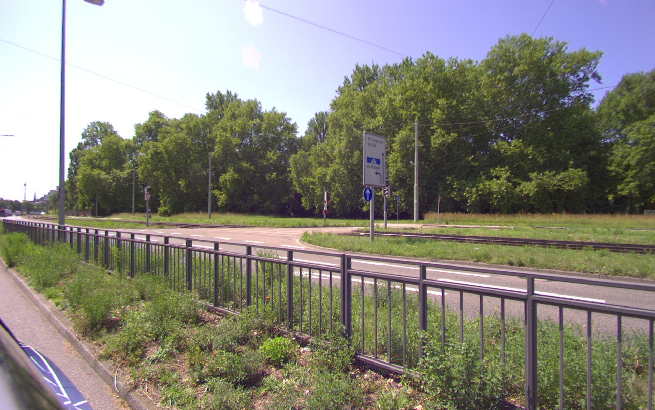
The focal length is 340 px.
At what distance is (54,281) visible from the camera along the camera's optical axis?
5.86m

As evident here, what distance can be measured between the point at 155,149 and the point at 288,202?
28375mm

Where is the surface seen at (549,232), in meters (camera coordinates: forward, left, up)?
(18.06, -12.04, -1.45)

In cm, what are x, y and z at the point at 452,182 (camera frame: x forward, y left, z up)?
(4082, -1560, 250)

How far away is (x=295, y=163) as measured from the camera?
54.3m

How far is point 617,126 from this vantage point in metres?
53.7

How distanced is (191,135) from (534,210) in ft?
199

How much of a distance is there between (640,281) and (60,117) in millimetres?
16910

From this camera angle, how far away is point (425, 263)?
10837 mm

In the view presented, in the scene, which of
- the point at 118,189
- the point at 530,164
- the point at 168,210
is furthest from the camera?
the point at 118,189

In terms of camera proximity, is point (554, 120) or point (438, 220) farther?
point (554, 120)

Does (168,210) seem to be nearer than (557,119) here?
No

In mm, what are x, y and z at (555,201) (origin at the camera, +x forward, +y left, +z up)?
(37207, -25437, 269)

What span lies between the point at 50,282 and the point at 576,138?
160 feet

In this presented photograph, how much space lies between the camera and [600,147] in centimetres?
3821

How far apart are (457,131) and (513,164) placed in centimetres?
807

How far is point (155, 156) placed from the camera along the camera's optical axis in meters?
66.5

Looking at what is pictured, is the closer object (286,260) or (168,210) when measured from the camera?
(286,260)

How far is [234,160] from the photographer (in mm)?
65190

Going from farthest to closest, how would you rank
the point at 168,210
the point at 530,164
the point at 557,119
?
1. the point at 168,210
2. the point at 557,119
3. the point at 530,164

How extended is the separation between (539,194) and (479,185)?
260 inches

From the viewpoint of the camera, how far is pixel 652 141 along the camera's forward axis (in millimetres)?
44885

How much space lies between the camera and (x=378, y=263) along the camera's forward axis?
10.9 metres
